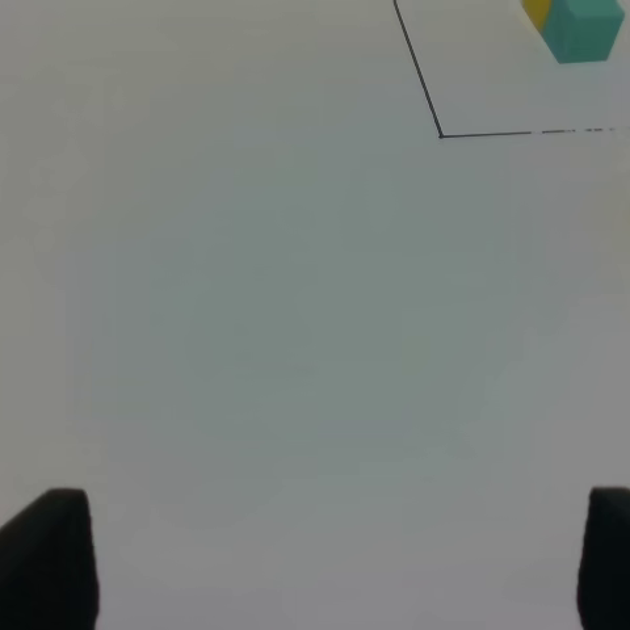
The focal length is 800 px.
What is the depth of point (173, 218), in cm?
47.2
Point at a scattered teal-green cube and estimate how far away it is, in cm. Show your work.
Position in the image: (582, 29)
Endpoints: (542, 31), (617, 31)
Size in pixels = 617 - 542 = 75 px
Physical size ≈ 5.4 cm
Depth = focal length * physical size / size in pixels = 800 * 5.4 / 75 = 57.6 cm
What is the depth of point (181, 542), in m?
0.35
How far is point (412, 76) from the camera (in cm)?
57.3
